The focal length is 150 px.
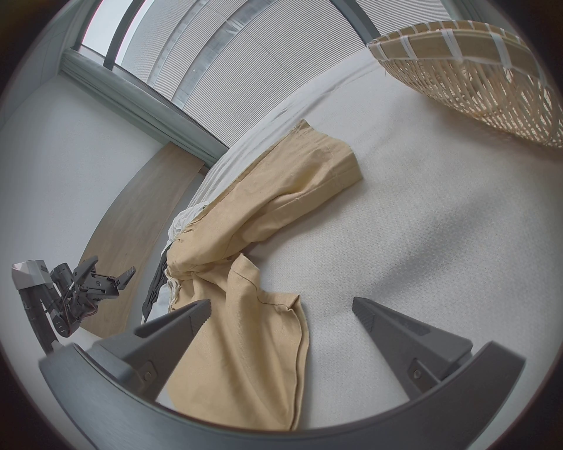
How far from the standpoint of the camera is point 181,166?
109.0 cm

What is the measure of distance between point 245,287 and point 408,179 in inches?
5.75

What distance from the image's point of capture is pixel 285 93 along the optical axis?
2.799ft

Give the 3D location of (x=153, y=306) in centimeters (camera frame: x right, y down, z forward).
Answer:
(-40.6, 25.9, 35.7)

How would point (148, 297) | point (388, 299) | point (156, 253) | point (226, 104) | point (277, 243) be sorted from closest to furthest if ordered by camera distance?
point (388, 299), point (277, 243), point (148, 297), point (156, 253), point (226, 104)

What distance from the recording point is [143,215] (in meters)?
0.782

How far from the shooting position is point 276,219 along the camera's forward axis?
0.463 ft

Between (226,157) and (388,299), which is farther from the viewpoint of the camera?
(226,157)

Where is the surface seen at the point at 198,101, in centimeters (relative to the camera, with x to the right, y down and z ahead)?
(-65.3, -98.2, 90.2)

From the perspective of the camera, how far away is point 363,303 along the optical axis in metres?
0.067

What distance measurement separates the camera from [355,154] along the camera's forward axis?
0.134m

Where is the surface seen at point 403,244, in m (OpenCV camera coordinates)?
(0.070, 0.011, 0.072)

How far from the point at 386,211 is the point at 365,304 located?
0.202 feet

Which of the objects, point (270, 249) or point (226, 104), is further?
point (226, 104)

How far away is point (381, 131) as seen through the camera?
0.400 ft

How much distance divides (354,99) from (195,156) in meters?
1.431

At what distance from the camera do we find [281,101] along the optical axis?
89.6cm

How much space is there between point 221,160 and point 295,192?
112.0 cm

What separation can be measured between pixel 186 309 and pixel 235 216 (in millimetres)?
99

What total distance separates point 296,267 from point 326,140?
15.3 cm

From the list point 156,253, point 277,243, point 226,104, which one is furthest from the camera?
point 226,104

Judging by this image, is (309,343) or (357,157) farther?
(357,157)

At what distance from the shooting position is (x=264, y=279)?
0.145m
